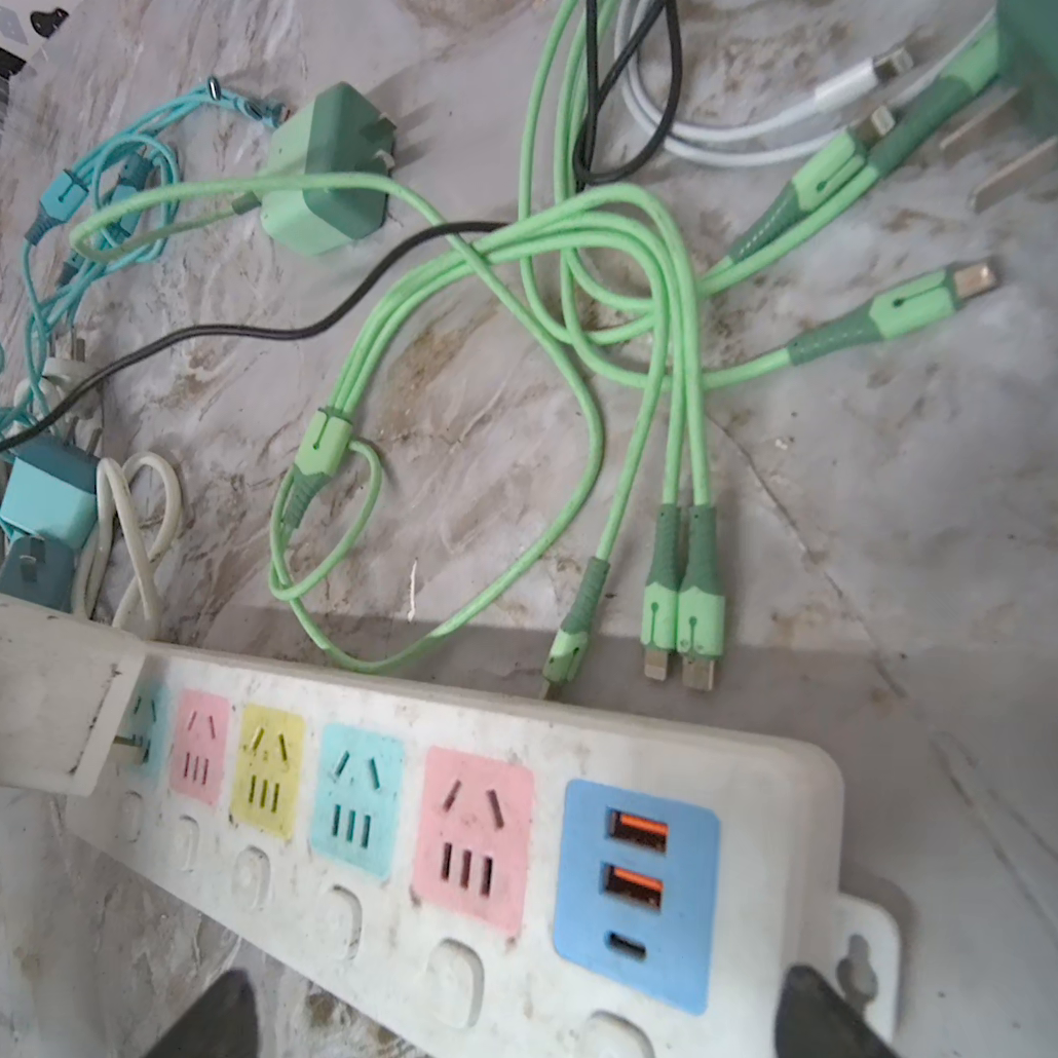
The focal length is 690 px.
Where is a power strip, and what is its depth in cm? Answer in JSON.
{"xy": [542, 879], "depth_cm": 14.1}
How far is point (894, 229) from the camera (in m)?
0.148
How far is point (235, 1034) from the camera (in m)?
0.088
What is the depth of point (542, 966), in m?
0.138
